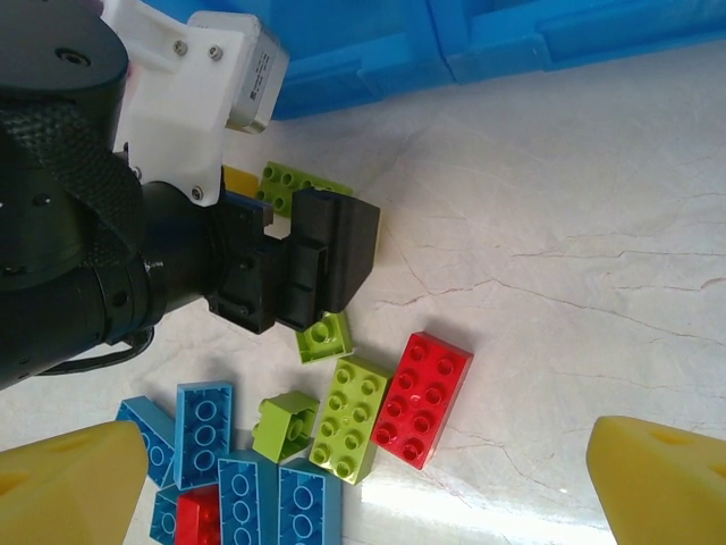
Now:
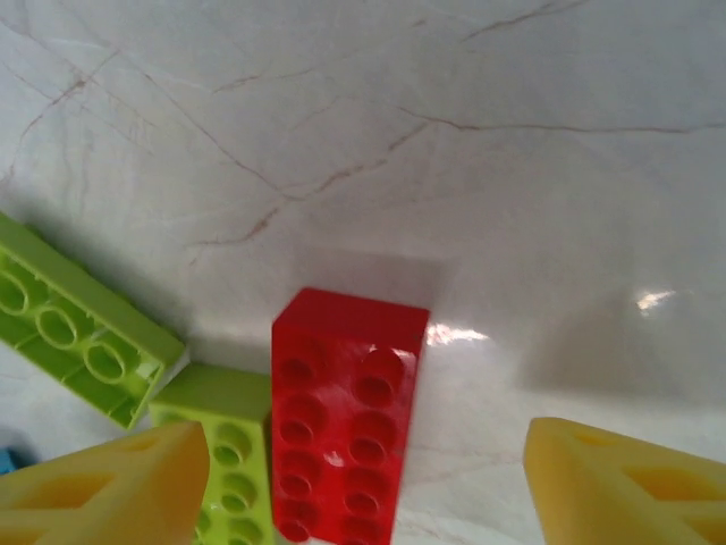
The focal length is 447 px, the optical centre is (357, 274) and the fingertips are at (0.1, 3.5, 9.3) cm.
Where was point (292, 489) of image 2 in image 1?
[390, 413]
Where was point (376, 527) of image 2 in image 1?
[423, 444]
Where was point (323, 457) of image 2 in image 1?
[411, 398]
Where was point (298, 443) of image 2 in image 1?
[402, 390]
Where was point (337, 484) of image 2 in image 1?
[412, 415]
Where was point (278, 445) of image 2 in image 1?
[392, 389]
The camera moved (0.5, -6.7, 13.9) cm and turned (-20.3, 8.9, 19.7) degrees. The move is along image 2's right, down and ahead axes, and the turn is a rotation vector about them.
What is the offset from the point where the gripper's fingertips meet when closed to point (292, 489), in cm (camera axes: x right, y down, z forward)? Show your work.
In image 1: (390, 413)
Lens distortion: small
Without the rotation = (390, 413) rotated by (20.3, -8.9, -19.7) degrees = (338, 246)
Disparity in y = 246 − 489 = -243 px
Pixels from centre = 246 − 274 = -28 px
Depth = (focal length × move down − pixels from centre × move ahead) / disparity = (447 × (-6.7) − (-28) × 13.9) / (-243) = (-2994.9 − (-389.2)) / (-243) = -2605.7 / (-243) = 10.7 cm
Right of the camera = (x − centre x) × depth / focal length = (292 − 357) × 10.7 / 447 = -1.6 cm
Down from the camera = (y − centre y) × depth / focal length = (489 − 274) × 10.7 / 447 = 5.1 cm
Offset = (right, down, depth) − fingertips = (-1.6, 5.1, 10.7) − (0.1, 3.5, 9.3) = (-1.7, 1.6, 1.4) cm
Is that point where the fingertips would close? no
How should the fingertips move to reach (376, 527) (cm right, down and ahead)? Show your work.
In image 1: (423, 444)
Lens distortion: small
Without the rotation = (423, 444) rotated by (20.3, -8.9, -19.7) degrees = (375, 262)
Disparity in y = 262 − 527 = -265 px
Pixels from centre = 262 − 274 = -12 px
Depth = (focal length × move down − pixels from centre × move ahead) / disparity = (447 × (-6.7) − (-12) × 13.9) / (-265) = (-2994.9 − (-166.8)) / (-265) = -2828.1 / (-265) = 10.7 cm
Right of the camera = (x − centre x) × depth / focal length = (376 − 357) × 10.7 / 447 = 0.5 cm
Down from the camera = (y − centre y) × depth / focal length = (527 − 274) × 10.7 / 447 = 6.1 cm
Offset = (right, down, depth) − fingertips = (0.5, 6.1, 10.7) − (0.1, 3.5, 9.3) = (0.4, 2.6, 1.4) cm
Is that point where the fingertips would close? no
